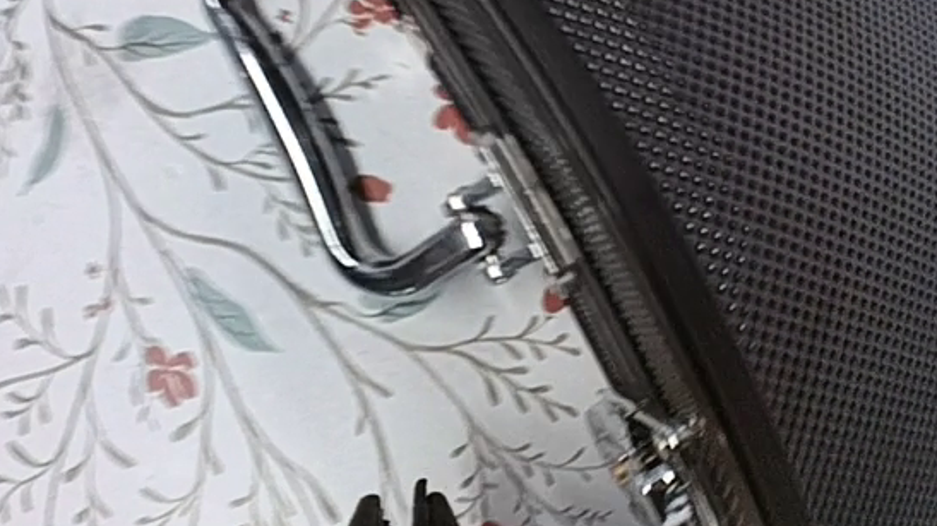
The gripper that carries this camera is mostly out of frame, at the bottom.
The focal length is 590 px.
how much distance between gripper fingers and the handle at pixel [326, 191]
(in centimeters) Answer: 7.3 centimetres
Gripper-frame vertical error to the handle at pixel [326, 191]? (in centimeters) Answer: up by 3.6 centimetres
